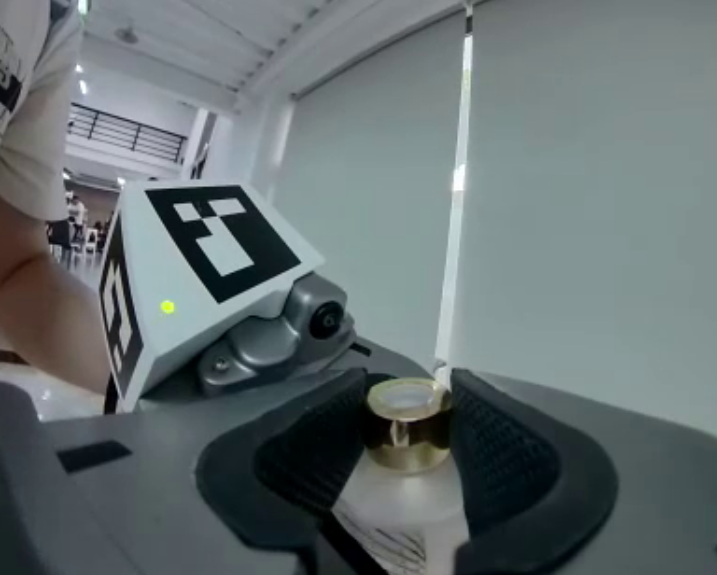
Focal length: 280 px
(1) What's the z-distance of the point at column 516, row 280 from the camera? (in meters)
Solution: About 0.856 meters
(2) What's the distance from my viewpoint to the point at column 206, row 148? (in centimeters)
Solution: About 556.1 centimeters
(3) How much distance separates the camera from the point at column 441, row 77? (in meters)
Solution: About 1.065 meters
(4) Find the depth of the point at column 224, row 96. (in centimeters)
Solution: About 278.9 centimeters
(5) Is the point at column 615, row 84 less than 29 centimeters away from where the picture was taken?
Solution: No
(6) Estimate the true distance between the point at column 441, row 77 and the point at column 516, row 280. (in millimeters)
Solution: About 1019 millimeters
